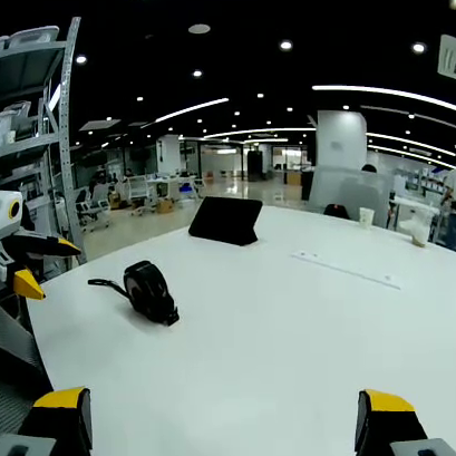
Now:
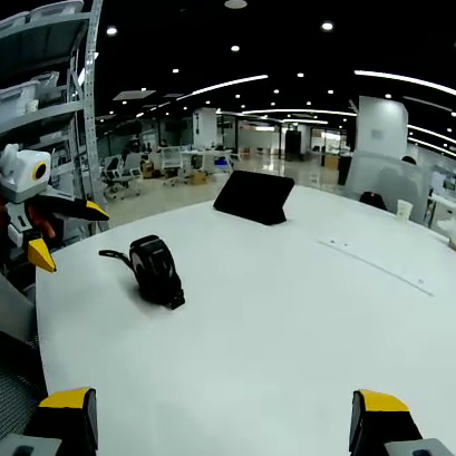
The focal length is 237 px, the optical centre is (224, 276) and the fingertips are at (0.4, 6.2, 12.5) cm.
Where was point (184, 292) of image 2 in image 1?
[178, 310]
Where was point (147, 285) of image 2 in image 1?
[144, 306]
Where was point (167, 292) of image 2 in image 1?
[162, 311]
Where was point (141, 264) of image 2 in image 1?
[137, 287]
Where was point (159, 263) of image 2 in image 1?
[155, 285]
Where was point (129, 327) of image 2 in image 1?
[127, 347]
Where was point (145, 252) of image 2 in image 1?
[141, 276]
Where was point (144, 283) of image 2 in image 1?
[140, 305]
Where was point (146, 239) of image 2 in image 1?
[139, 264]
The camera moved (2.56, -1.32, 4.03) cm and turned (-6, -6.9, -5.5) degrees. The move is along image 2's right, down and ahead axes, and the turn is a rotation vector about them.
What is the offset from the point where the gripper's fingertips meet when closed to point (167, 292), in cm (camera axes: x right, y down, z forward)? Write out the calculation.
Same point in image 1: (162, 311)
Lens distortion: small
Without the rotation = (162, 311) rotated by (6, 6.9, 5.5) degrees = (190, 281)
Disparity in x = 190 - 167 = 23 px
Pixels from centre = 190 - 224 = -34 px
Depth = (focal length * move right - pixels from centre * move ahead) / disparity = (237 * 2.56 - (-34) * 4.03) / 23 = (606.72 - (-137.02)) / 23 = 743.74 / 23 = 32.3 cm
Right of the camera ~ -8.0 cm
Down from the camera ~ 2.2 cm
Offset = (right, down, depth) - fingertips = (-8.0, 2.2, 32.3) - (0.4, 6.2, 12.5) = (-8.4, -4.0, 19.8) cm
Is that point where the fingertips would close? no
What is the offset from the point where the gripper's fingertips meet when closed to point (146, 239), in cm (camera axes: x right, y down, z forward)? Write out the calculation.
Same point in image 1: (139, 264)
Lens distortion: small
Without the rotation = (139, 264) rotated by (6, 6.9, 5.5) degrees = (172, 233)
Disparity in x = 172 - 146 = 26 px
Pixels from centre = 172 - 224 = -52 px
Depth = (focal length * move right - pixels from centre * move ahead) / disparity = (237 * 2.56 - (-52) * 4.03) / 26 = (606.72 - (-209.56)) / 26 = 816.28 / 26 = 31.4 cm
Right of the camera ~ -10.9 cm
Down from the camera ~ -5.2 cm
Offset = (right, down, depth) - fingertips = (-10.9, -5.2, 31.4) - (0.4, 6.2, 12.5) = (-11.3, -11.4, 18.9) cm
Is that point where the fingertips would close? no
